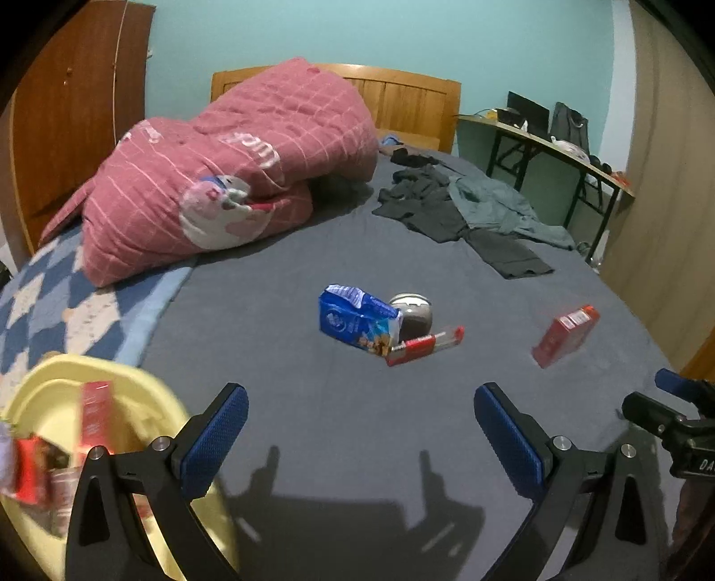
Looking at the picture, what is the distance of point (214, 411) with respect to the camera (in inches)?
3.23

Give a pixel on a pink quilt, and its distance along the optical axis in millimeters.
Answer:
(224,174), 308 millimeters

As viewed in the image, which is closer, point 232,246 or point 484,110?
point 232,246

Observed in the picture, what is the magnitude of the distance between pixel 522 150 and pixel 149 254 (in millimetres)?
1930

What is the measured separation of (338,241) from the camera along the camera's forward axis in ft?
1.488

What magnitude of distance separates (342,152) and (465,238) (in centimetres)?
26.5

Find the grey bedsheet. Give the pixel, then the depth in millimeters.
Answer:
(349, 411), 238 millimeters

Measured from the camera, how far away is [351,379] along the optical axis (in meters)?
0.264

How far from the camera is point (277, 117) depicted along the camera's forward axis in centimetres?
41.1

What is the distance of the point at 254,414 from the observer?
0.222 meters

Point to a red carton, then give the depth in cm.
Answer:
(565,335), 25.7 cm

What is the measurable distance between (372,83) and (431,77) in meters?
0.338

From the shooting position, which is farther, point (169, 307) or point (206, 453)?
point (169, 307)

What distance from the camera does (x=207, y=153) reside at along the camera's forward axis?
12.27 inches

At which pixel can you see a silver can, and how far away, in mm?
(414,313), 293 mm

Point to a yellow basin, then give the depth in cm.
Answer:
[134, 393], 18.8 cm

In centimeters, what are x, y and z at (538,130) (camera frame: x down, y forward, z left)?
(-99.6, 117.4, -100.4)

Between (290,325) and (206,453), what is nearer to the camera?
(206,453)

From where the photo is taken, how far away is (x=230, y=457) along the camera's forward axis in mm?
188

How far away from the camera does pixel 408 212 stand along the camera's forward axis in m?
0.548

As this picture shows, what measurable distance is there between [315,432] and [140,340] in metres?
0.238

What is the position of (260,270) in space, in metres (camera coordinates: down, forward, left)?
(-0.045, 0.377, 0.149)

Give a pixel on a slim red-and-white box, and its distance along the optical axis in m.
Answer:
(425, 347), 0.287 m
